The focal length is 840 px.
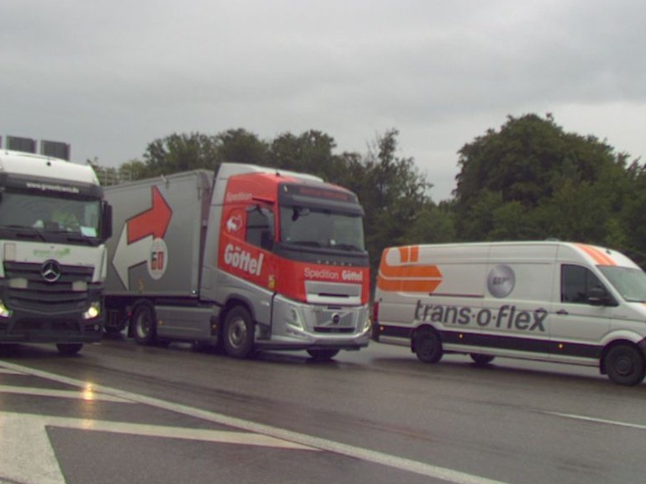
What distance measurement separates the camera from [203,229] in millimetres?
17794

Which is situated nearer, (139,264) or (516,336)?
(516,336)

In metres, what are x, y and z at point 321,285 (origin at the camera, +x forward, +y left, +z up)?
(16.48, 0.05, -0.83)

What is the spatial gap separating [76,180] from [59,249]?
1406mm

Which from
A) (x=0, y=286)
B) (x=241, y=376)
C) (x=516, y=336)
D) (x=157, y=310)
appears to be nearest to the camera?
(x=241, y=376)

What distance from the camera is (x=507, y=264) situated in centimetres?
1684

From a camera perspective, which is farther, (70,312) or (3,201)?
(3,201)

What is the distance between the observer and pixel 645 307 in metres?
14.7

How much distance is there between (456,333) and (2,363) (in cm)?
910

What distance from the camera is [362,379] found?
12257 millimetres

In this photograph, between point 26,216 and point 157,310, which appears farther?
point 157,310

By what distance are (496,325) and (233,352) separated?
5.22 metres

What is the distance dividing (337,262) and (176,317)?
13.4ft

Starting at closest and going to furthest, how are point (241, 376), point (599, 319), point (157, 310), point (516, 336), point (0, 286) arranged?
point (241, 376) → point (0, 286) → point (599, 319) → point (516, 336) → point (157, 310)

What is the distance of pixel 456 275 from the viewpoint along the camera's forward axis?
58.3ft

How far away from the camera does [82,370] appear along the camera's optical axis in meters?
11.9

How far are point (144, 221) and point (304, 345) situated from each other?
4835 mm

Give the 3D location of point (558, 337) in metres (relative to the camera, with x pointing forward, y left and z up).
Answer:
(15.63, -4.27, -1.69)

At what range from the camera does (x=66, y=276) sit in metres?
15.3

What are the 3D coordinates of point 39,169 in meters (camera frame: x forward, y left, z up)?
(15.28, 5.29, 1.32)

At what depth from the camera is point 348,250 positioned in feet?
56.1

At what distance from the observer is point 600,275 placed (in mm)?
15356

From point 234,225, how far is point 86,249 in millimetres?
3055
